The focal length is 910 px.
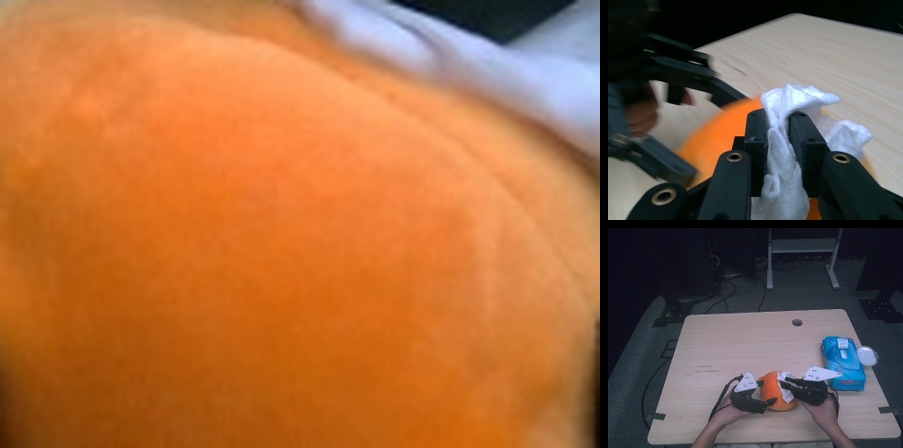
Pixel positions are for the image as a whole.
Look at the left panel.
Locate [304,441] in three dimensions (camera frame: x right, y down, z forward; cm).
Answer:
(0.0, 1.9, 7.8)

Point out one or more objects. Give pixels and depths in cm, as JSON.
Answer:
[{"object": "plush toy", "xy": [261, 391], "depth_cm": 7.8}]

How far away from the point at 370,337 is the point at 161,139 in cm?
2.5

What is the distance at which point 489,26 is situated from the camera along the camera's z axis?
4.16 inches

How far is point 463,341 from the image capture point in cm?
8.0

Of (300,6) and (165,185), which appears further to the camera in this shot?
(300,6)

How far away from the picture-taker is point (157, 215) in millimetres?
80

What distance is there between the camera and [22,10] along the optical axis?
94 millimetres

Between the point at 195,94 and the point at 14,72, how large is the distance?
19mm

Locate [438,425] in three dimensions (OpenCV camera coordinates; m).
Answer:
(0.012, 0.017, 0.079)

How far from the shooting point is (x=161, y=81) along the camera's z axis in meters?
0.08

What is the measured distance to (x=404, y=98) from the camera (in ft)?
0.34

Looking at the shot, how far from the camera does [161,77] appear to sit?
0.08 m

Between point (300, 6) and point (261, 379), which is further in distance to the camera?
point (300, 6)

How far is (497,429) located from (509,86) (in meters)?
0.04

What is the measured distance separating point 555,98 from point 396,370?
0.142 ft

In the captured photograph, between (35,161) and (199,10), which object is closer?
(35,161)

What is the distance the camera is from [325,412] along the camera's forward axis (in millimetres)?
78
